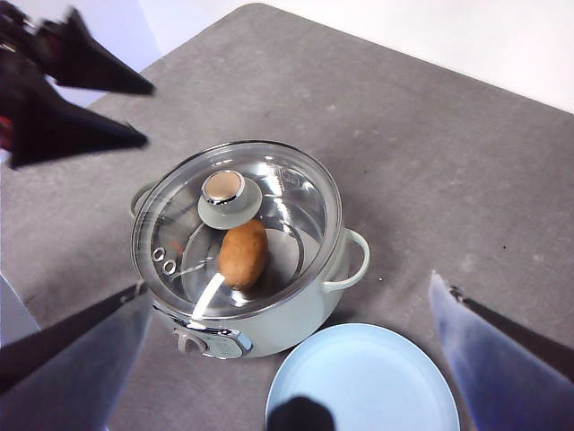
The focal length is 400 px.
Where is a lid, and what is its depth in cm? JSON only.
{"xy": [178, 233], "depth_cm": 51.9}
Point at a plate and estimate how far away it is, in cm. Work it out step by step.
Location: (373, 379)
Edges: (275, 377), (443, 377)
Apparent span = 443 - 275 = 168 px
True span ≈ 18.4 cm
Distance from the camera = focal length · true span / apparent span = 400 · 18.4 / 168 = 43.8 cm
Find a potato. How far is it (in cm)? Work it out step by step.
Location: (242, 259)
Edges: (219, 255), (266, 255)
Apparent span = 266 - 219 = 47 px
True span ≈ 5.6 cm
Distance from the camera = focal length · true span / apparent span = 400 · 5.6 / 47 = 47.7 cm
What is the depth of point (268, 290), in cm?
50.9
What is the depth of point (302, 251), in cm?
53.9
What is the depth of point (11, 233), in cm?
66.0
